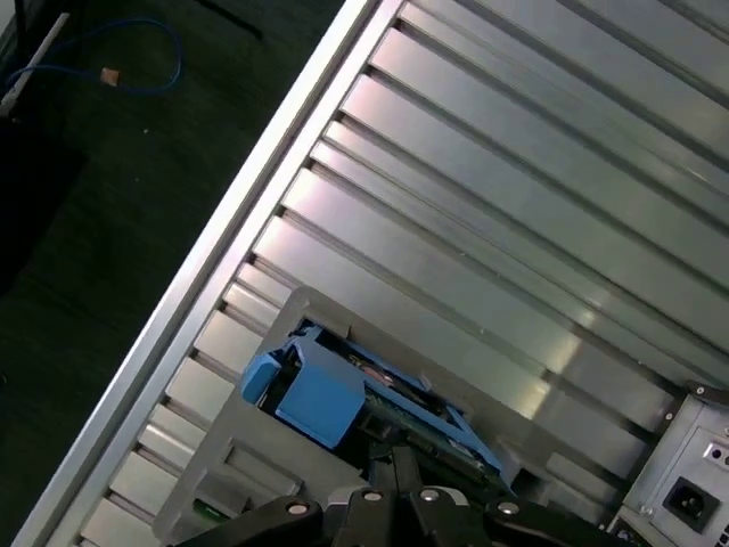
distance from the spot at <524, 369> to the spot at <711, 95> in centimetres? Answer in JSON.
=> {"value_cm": 24.2}
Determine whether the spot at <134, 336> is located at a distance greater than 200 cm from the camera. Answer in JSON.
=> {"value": false}
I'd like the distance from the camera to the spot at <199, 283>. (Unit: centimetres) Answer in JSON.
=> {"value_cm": 32.8}
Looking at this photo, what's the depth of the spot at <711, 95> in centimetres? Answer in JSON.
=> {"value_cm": 32.4}
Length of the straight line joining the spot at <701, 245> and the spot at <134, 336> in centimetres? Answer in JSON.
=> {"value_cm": 117.1}
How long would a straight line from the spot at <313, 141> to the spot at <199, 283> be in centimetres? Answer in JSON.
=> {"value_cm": 13.1}
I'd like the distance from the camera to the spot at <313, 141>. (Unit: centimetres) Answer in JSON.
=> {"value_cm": 32.1}
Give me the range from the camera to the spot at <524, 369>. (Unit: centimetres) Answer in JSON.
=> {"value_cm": 32.4}
